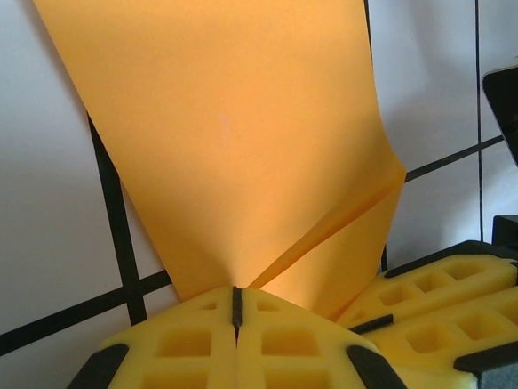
1. What's the remaining forward stroke to the paper at pixel (x=234, y=122)? Measure in inches.
0.8 in
2. to point at the paper at pixel (x=234, y=122) how must the gripper move in left right and up down
Measure in inches.
0.0 in left; 1.7 in up
